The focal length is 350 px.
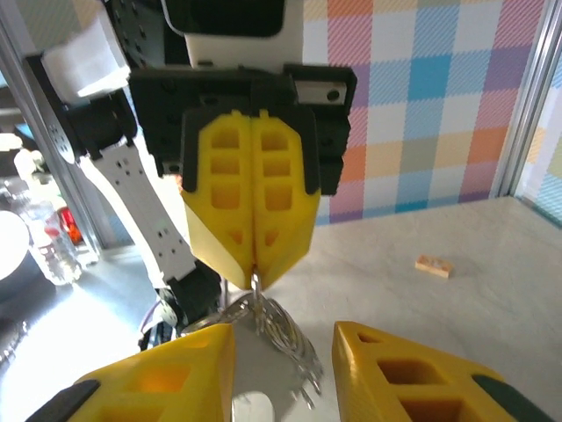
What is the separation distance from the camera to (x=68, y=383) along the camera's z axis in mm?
524

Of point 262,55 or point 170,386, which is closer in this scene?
point 170,386

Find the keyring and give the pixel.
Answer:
[290,333]

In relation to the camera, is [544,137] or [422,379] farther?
[544,137]

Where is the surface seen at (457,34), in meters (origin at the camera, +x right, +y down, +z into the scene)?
(0.360, -0.354, 0.683)

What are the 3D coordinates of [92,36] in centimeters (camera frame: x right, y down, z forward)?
(-16.0, -15.3, 29.7)

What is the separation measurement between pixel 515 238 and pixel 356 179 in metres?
0.354

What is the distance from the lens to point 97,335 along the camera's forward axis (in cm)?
59.9

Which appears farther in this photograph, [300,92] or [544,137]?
[544,137]

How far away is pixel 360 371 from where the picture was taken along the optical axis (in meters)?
0.066

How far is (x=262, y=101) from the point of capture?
144 mm

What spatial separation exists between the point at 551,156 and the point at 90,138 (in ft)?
2.965

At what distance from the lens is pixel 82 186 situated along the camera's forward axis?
0.726m

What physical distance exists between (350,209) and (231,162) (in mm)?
776

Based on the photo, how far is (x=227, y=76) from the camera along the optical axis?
15.1cm

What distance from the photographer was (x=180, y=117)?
0.154 meters

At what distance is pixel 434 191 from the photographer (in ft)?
2.896

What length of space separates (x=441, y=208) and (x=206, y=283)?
0.610m

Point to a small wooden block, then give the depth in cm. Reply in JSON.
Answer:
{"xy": [435, 265], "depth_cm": 64.8}
